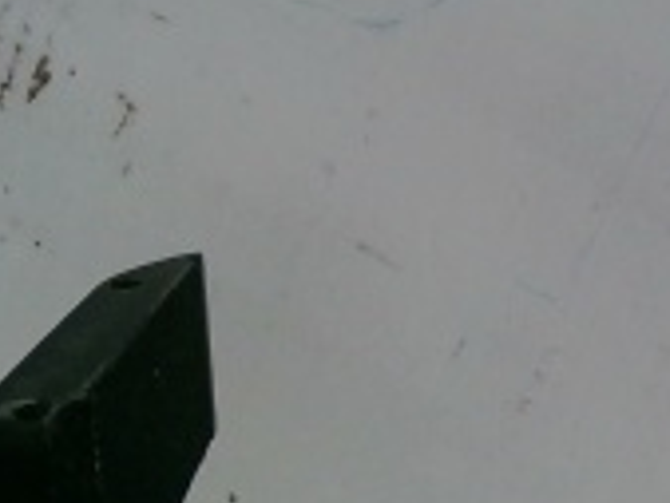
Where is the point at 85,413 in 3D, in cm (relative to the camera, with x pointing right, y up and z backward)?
(-2.1, -1.4, -7.4)

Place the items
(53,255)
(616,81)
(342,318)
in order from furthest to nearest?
(53,255)
(342,318)
(616,81)

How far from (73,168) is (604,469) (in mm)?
201

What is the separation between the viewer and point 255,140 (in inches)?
11.24

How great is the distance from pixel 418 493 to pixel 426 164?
0.349 feet

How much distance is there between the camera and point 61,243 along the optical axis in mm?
303

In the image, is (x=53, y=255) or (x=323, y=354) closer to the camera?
(x=323, y=354)

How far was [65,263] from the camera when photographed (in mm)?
303

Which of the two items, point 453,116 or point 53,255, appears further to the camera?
point 53,255

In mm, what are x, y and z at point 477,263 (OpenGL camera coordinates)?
(46, -4, -270)

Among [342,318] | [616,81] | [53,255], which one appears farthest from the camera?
[53,255]

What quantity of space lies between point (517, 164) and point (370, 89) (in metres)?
0.053

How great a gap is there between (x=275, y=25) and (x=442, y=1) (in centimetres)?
5.4

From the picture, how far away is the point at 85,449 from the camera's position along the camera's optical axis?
7.4 centimetres

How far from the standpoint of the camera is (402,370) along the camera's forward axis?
0.277m

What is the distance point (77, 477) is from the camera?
0.073m

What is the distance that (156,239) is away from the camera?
295 mm

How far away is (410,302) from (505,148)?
2.26 inches

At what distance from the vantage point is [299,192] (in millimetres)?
283

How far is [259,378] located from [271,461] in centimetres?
2.8

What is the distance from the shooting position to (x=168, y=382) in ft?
0.304

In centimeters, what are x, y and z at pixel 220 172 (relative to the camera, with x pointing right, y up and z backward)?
(-3.7, 2.6, -28.9)
